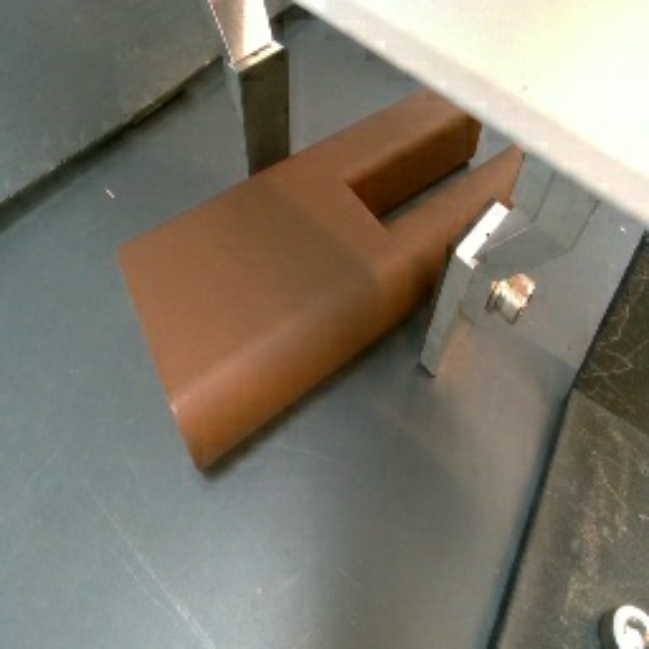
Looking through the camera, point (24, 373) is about 13 cm away.
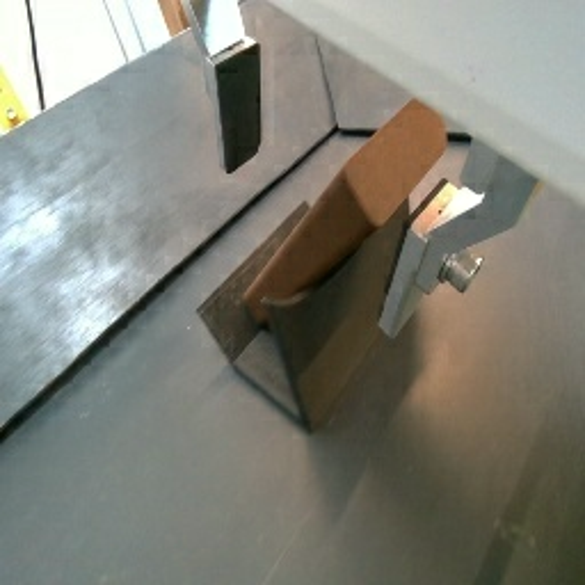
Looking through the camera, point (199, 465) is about 22 cm away.
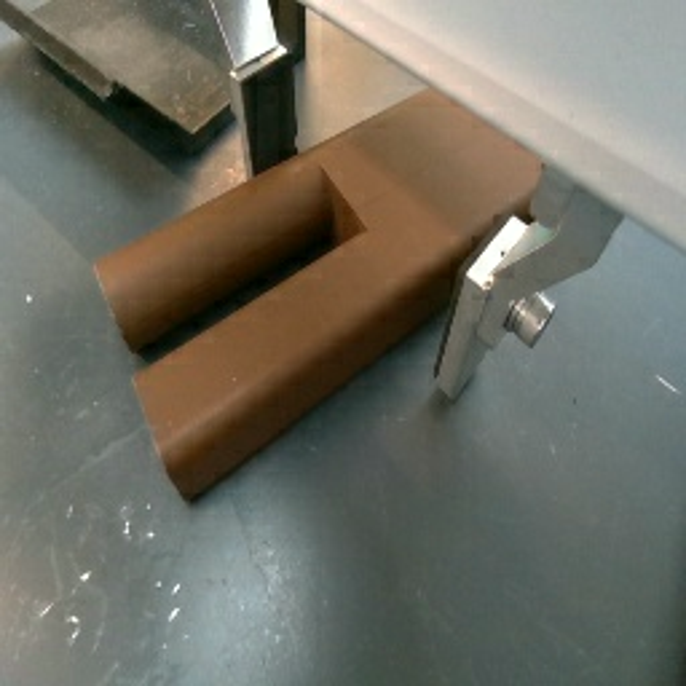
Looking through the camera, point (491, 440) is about 13 cm away.
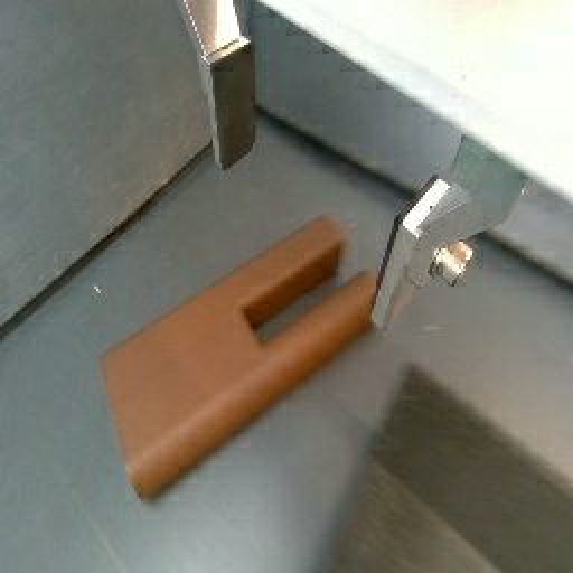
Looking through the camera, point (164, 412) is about 17 cm away.
